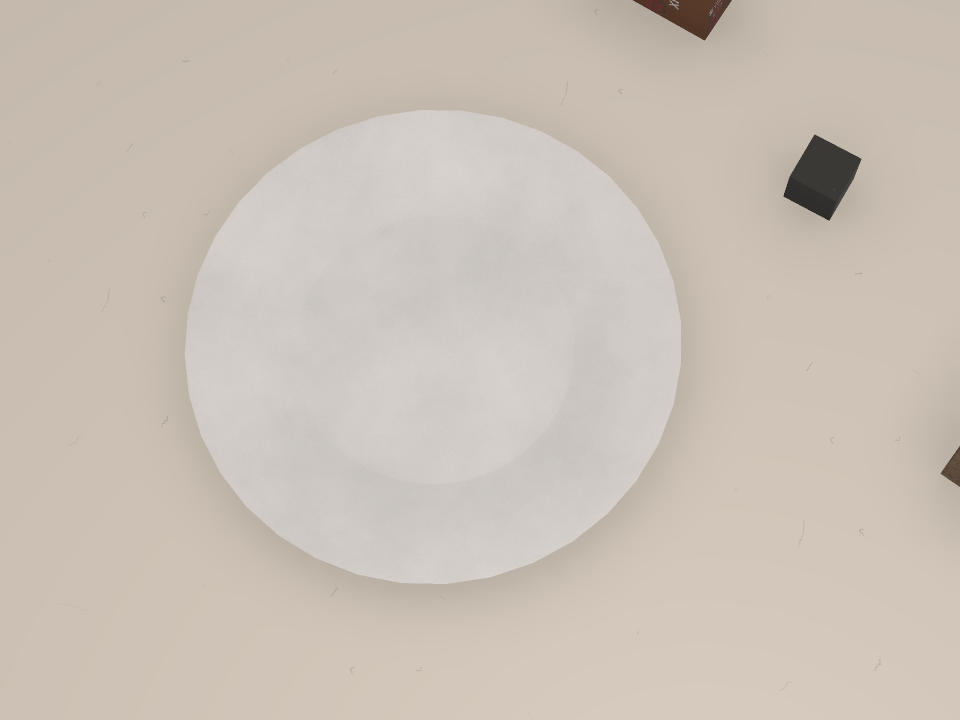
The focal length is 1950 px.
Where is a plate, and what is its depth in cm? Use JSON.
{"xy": [433, 346], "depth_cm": 88.8}
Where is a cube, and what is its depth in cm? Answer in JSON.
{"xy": [822, 177], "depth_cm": 88.5}
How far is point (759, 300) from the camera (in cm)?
89.4
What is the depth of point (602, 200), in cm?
89.4
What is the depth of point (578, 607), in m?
0.856
